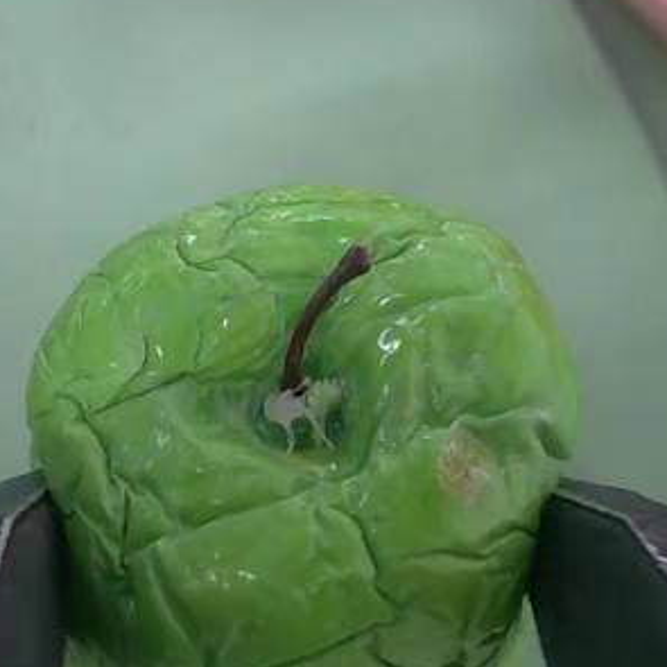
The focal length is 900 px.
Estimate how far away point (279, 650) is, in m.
0.08
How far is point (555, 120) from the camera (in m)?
0.18
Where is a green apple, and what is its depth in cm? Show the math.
Location: (301, 469)
Edges: (65, 528), (578, 432)
Size in the image = √((578 − 65)² + (528 − 432)²) = 522 px
Real size ≈ 5.2 cm
Distance from the camera = focal length × real size / size in the image = 900 × 5.2 / 522 = 9.0 cm
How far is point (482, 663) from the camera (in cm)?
8.8
